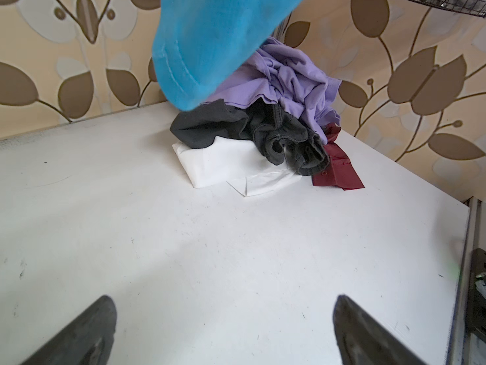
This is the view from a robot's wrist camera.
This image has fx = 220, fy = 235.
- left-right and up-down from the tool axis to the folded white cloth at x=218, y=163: left: 0.4 inches and down: 2.7 inches
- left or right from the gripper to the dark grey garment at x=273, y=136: right
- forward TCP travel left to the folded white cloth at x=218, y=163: 12.7 inches
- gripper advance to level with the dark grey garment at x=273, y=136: 13.6 inches
